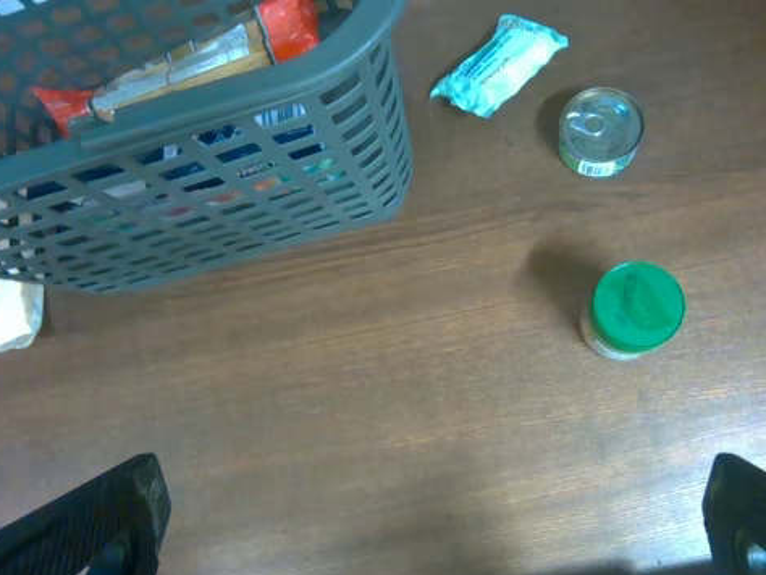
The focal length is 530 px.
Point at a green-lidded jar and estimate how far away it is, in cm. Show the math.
Position in the image: (634, 312)
Endpoints: (601, 281), (663, 343)
Span in the image = √((663 − 601)² + (343 − 281)²) = 88 px
Actual span ≈ 6.2 cm
Distance = focal length × actual span / span in the image = 530 × 6.2 / 88 = 37.3 cm
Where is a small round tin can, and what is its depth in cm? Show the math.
Position in the image: (601, 118)
Endpoints: (601, 88), (601, 176)
Span in the image = 176 − 88 = 88 px
Actual span ≈ 8.2 cm
Distance = focal length × actual span / span in the image = 530 × 8.2 / 88 = 49.4 cm
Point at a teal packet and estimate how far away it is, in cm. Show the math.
Position in the image: (505, 63)
Endpoints: (480, 50), (519, 87)
Span in the image = √((519 − 480)² + (87 − 50)²) = 54 px
Actual span ≈ 5.3 cm
Distance = focal length × actual span / span in the image = 530 × 5.3 / 54 = 52.0 cm
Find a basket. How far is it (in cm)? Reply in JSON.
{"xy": [251, 163], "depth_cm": 31.4}
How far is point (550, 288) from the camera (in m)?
0.480
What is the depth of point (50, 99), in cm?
50.1
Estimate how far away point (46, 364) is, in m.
0.530
